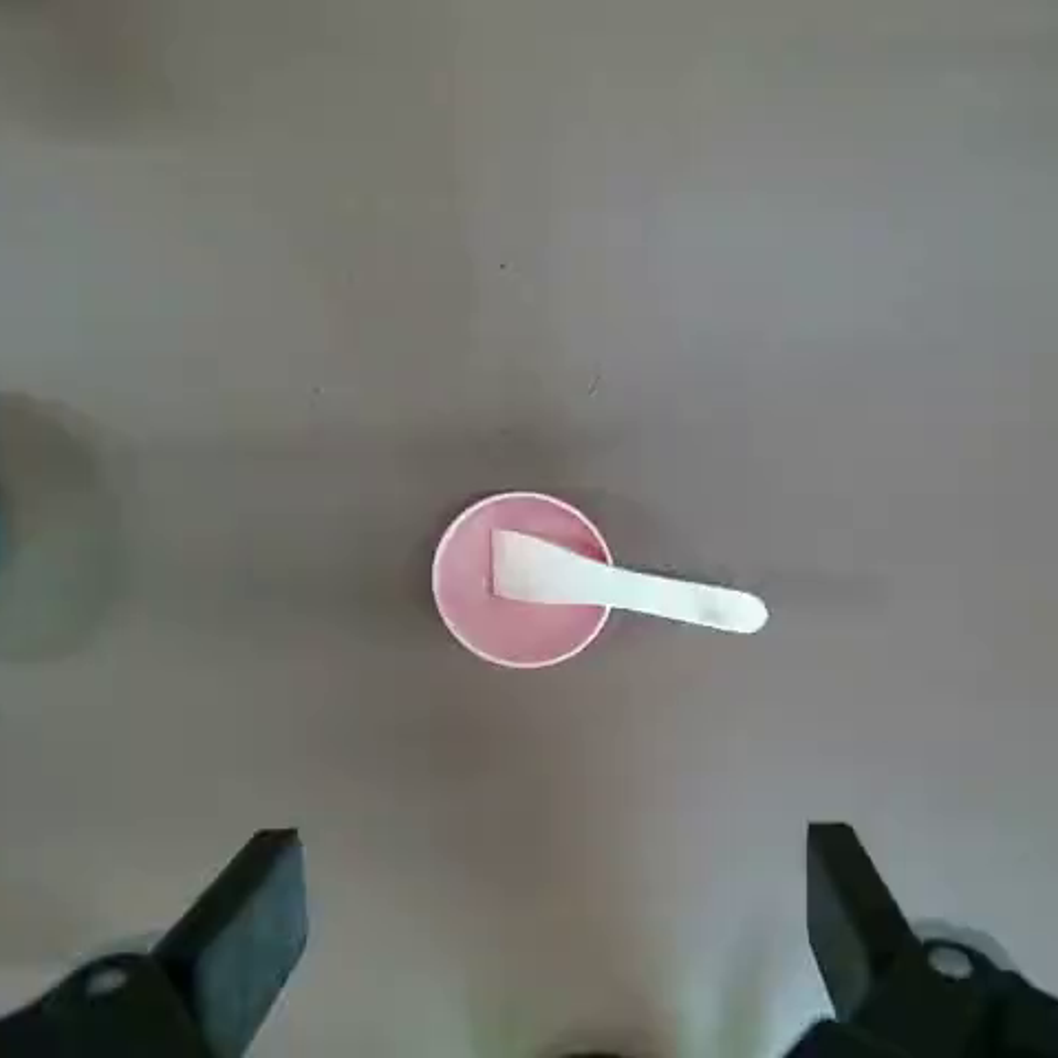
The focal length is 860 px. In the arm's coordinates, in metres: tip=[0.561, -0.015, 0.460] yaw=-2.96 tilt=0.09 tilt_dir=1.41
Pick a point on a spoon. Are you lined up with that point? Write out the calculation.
Spoon: pixel (534, 571)
Spot straight below the gripper: (618, 479)
Offset right in the image ≈ -0.058 m
Offset up in the image ≈ -0.062 m
Image right, in the arm's axes = (cos(yaw), sin(yaw)) = (cos(-2.96), sin(-2.96)) = (-0.984, -0.181)
Image up, in the arm's axes = (-sin(yaw), cos(yaw)) = (0.181, -0.984)
Move = offset right × image right + offset up × image up = -0.058 × (-0.984, -0.181) + (-0.062) × (0.181, -0.984) = (0.046, 0.072) m
Goal = tip + move = (0.561, -0.015) + (0.046, 0.072) = (0.607, 0.057) m
Distance to move = √(0.046² + 0.072²) = 0.085 m
Lined up (within 0.02 m)? 0.085 ≥ 0.02, so no
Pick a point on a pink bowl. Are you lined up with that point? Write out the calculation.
Pink bowl: pixel (510, 633)
Spot straight below the gripper: (618, 479)
Offset right in the image ≈ -0.075 m
Offset up in the image ≈ -0.103 m
Image right, in the arm's axes = (cos(yaw), sin(yaw)) = (cos(-2.96), sin(-2.96)) = (-0.984, -0.181)
Image up, in the arm's axes = (-sin(yaw), cos(yaw)) = (0.181, -0.984)
Move = offset right × image right + offset up × image up = -0.075 × (-0.984, -0.181) + (-0.103) × (0.181, -0.984) = (0.055, 0.115) m
Goal = tip + move = (0.561, -0.015) + (0.055, 0.115) = (0.616, 0.100) m
Distance to move = √(0.055² + 0.115²) = 0.127 m
Lined up (within 0.02 m)? 0.127 ≥ 0.02, so no
